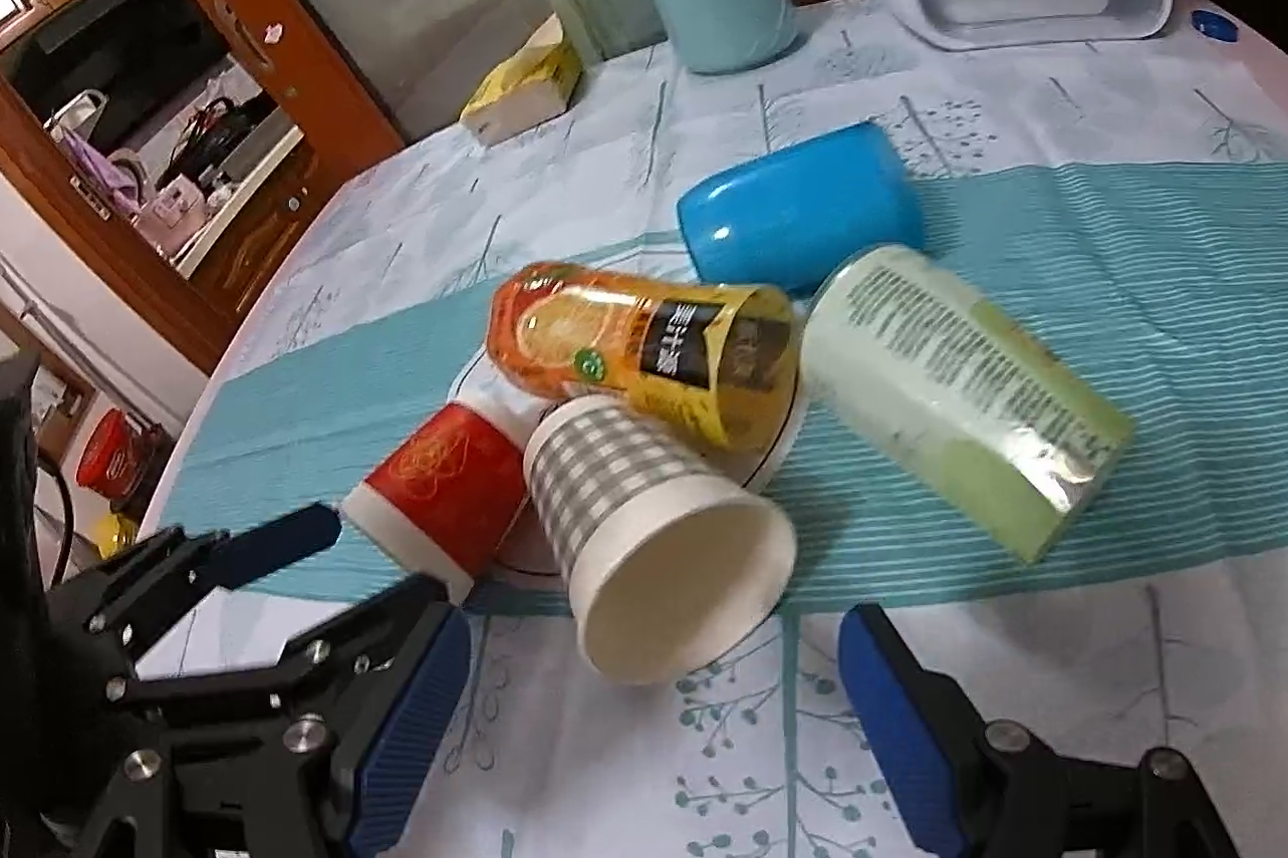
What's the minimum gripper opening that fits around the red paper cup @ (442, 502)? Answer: 0.056 m.
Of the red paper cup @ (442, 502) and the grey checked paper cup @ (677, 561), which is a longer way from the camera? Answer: The red paper cup.
